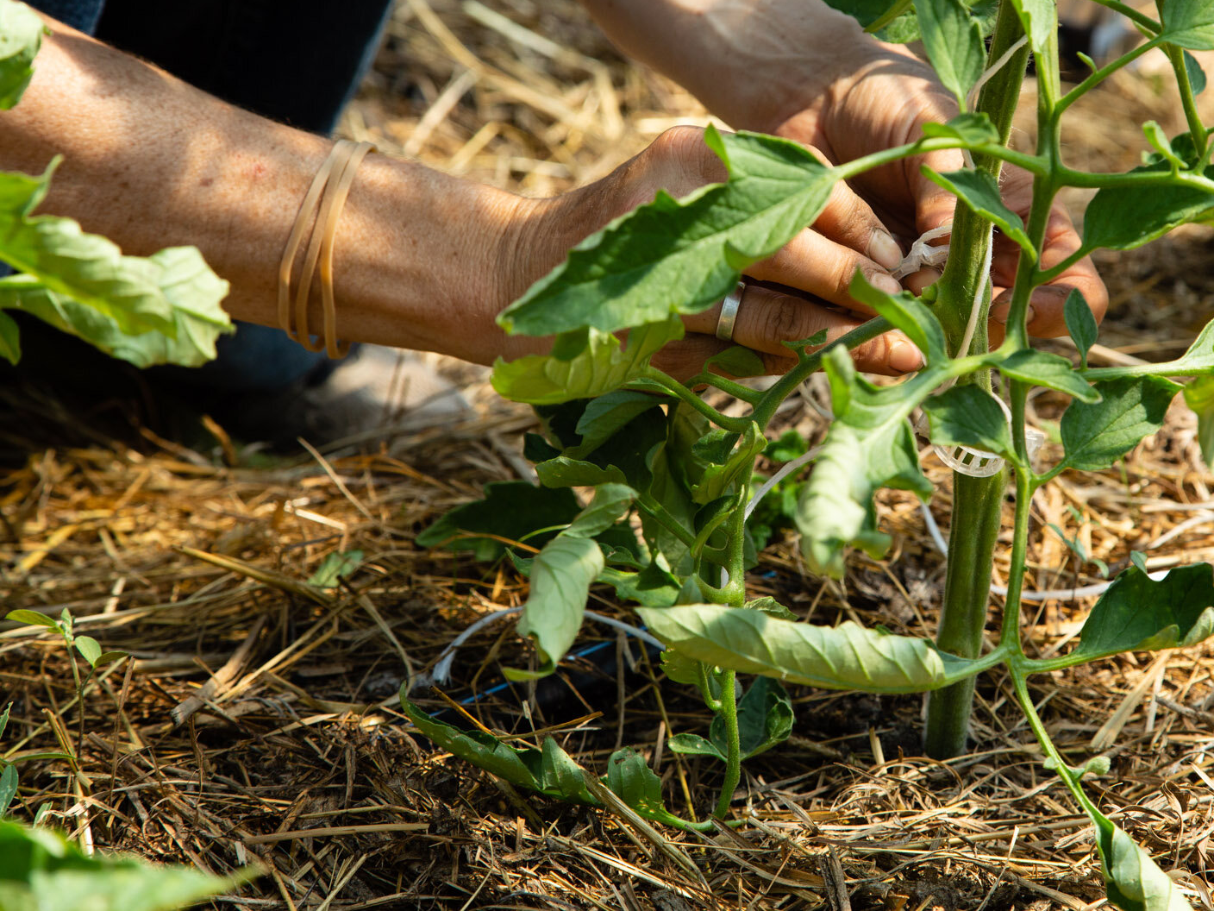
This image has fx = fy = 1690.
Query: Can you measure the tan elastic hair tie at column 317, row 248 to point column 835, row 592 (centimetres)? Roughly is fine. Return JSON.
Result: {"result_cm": 20}
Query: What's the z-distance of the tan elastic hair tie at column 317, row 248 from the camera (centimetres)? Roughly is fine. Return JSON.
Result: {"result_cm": 51}
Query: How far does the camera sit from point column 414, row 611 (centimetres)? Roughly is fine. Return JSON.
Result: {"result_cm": 56}
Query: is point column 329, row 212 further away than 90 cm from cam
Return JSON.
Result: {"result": false}
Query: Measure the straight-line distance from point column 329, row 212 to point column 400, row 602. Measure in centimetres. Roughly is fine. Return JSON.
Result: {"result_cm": 14}
